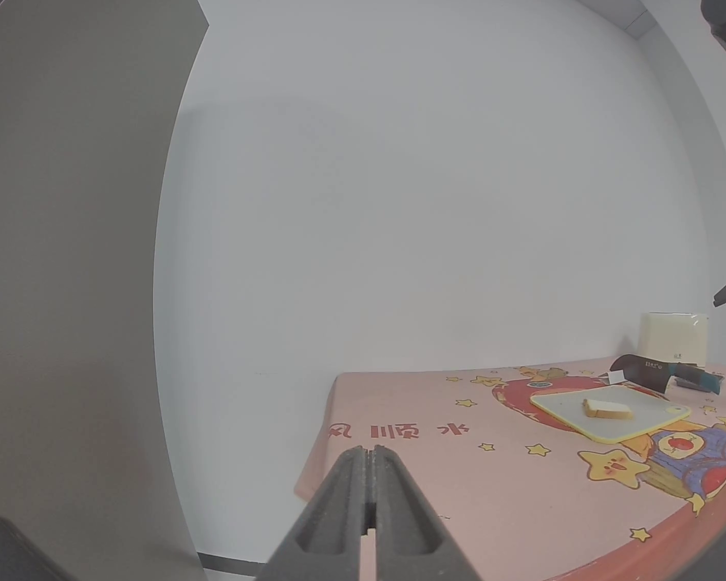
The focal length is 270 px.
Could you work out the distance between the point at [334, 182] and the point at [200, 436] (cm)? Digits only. 79.6
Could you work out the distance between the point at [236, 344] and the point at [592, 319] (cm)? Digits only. 109.6
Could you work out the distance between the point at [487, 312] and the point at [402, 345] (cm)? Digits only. 25.6
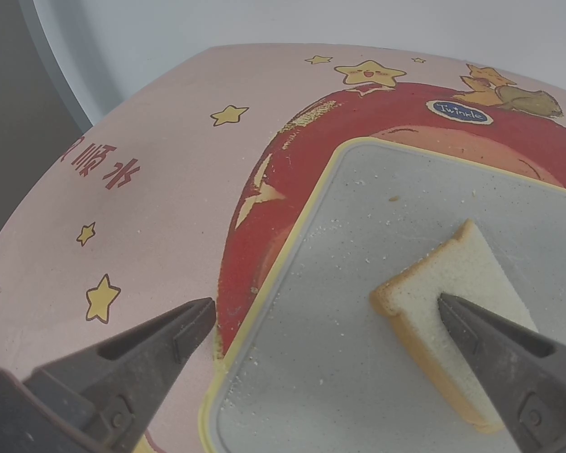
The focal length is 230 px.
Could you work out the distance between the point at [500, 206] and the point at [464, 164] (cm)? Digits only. 4.0
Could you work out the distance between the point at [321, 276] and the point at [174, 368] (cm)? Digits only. 7.2
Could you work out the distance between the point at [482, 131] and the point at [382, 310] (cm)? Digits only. 17.6
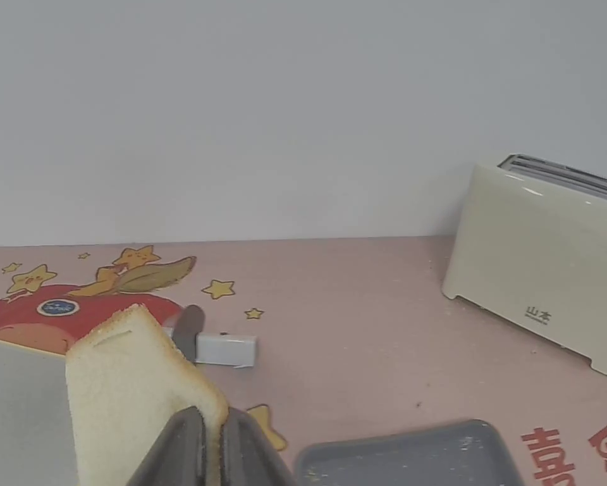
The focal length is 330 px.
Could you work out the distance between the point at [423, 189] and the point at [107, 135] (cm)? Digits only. 48.4
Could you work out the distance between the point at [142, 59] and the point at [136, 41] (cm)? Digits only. 2.7
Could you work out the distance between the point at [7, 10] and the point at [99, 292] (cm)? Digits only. 46.8
